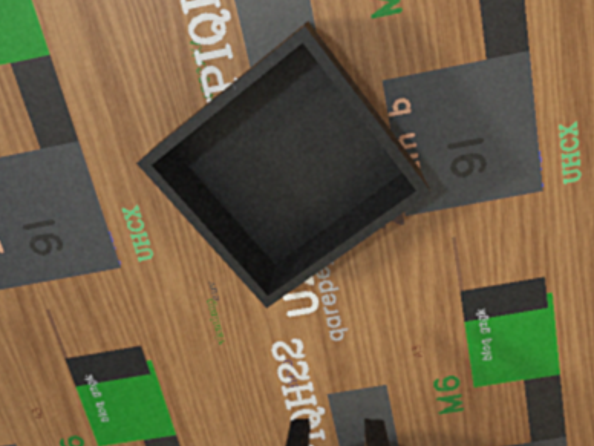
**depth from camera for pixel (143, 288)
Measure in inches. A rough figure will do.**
13 in

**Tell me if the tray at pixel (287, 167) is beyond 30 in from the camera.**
No

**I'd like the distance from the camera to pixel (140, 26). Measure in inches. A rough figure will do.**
11 in

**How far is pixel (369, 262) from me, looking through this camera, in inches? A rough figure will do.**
13 in

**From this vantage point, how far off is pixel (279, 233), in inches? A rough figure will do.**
13 in

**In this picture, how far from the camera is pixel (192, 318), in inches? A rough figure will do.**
14 in

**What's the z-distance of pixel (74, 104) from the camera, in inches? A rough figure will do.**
12 in

